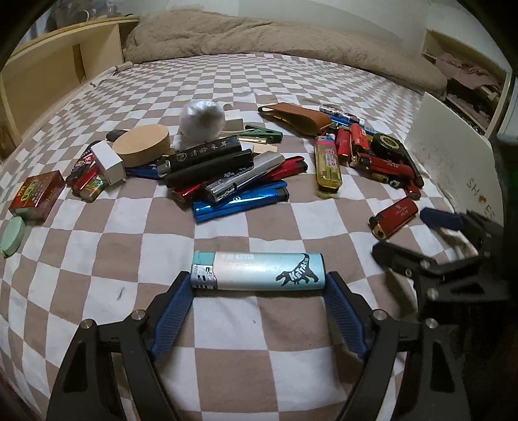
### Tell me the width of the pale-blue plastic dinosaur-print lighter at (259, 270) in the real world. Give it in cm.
About 2.3 cm, judging by the image.

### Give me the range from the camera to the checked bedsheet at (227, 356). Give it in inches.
Around 3.4 in.

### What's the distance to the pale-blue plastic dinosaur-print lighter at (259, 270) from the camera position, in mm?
Roughly 110 mm from the viewpoint.

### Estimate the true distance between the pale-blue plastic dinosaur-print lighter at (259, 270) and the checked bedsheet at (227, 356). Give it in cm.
Approximately 5.2 cm.

